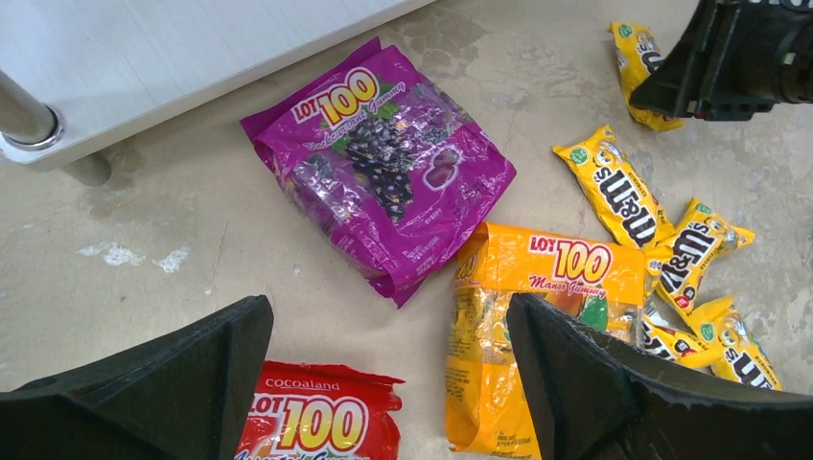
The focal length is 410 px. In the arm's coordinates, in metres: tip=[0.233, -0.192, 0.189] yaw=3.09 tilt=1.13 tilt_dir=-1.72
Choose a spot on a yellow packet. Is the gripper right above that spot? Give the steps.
Yellow packet: pixel (631, 213)
Spot straight below the gripper: (351, 331)
Gap right in the image: about 0.245 m
Gap up in the image: about 0.107 m
Image right, in the arm's axes = (cos(yaw), sin(yaw)) = (cos(3.09), sin(3.09)) = (-0.999, 0.052)
Image up, in the arm's axes = (-sin(yaw), cos(yaw)) = (-0.052, -0.999)
Move = gap right * image right + gap up * image up = 0.245 * (-0.999, 0.052) + 0.107 * (-0.052, -0.999) = (-0.250, -0.094) m
Goal = tip + move = (0.233, -0.192) + (-0.250, -0.094) = (-0.017, -0.286) m
Length of the move = sqrt((-0.250)^2 + (-0.094)^2) = 0.267 m
Lined up (within 0.02 m)? 0.267 >= 0.02, so no
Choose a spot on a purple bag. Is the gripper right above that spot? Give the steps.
Purple bag: pixel (384, 162)
Spot straight below the gripper: (351, 331)
Gap right in the image: about 0.015 m
Gap up in the image: about 0.119 m
Image right, in the arm's axes = (cos(yaw), sin(yaw)) = (cos(3.09), sin(3.09)) = (-0.999, 0.052)
Image up, in the arm's axes = (-sin(yaw), cos(yaw)) = (-0.052, -0.999)
Move = gap right * image right + gap up * image up = 0.015 * (-0.999, 0.052) + 0.119 * (-0.052, -0.999) = (-0.021, -0.118) m
Goal = tip + move = (0.233, -0.192) + (-0.021, -0.118) = (0.212, -0.310) m
Length of the move = sqrt((-0.021)^2 + (-0.118)^2) = 0.120 m
Lined up (within 0.02 m)? 0.120 >= 0.02, so no
